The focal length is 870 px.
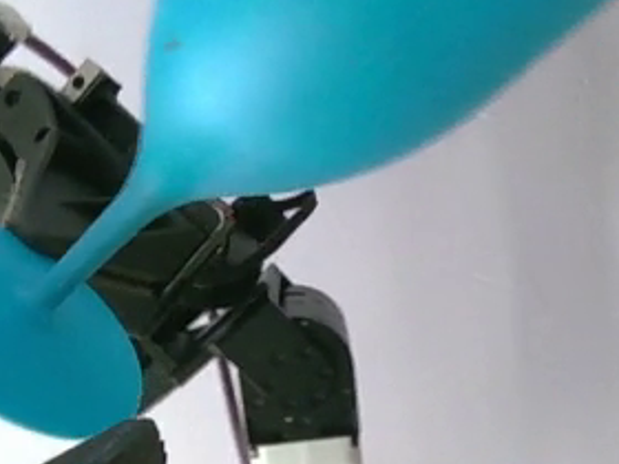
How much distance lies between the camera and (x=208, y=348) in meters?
0.416

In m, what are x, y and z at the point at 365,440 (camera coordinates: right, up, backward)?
(0.053, -0.195, -0.798)

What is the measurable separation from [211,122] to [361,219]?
566 millimetres

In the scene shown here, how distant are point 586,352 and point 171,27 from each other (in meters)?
0.675

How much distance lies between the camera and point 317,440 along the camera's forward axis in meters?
0.425

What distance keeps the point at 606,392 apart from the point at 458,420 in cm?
14.5

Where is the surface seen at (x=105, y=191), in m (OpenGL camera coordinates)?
(-0.073, 0.014, -0.330)

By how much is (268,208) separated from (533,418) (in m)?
0.476

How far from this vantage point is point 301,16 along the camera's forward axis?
6.59 inches

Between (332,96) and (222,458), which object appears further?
(222,458)

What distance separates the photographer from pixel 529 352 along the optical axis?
0.779 meters

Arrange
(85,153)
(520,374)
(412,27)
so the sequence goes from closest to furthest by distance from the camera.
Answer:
(412,27) → (85,153) → (520,374)

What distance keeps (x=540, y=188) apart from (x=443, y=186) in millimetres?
85

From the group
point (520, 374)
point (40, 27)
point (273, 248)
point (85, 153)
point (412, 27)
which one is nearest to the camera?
point (412, 27)

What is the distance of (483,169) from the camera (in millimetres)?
739

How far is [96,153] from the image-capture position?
33.8cm

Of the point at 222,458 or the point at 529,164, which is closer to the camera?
the point at 529,164

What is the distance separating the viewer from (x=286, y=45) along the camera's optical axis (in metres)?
0.171

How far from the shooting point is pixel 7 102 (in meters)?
0.353

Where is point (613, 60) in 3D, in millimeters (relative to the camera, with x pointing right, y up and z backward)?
(254, 143, -719)

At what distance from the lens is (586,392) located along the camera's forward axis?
2.593ft

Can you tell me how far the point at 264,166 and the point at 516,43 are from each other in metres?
0.058

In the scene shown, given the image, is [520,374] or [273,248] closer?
[273,248]
